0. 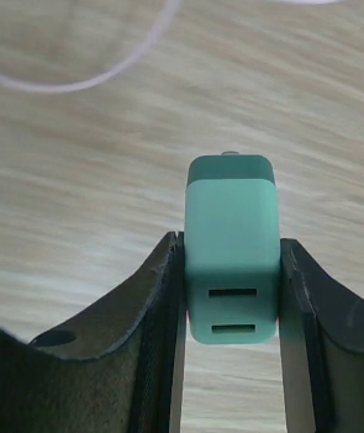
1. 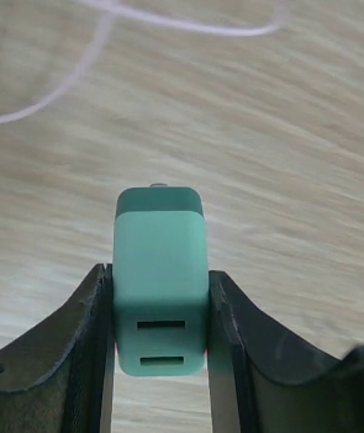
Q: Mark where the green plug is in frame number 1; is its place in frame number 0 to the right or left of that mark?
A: Right
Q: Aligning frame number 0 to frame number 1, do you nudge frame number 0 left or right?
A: Left
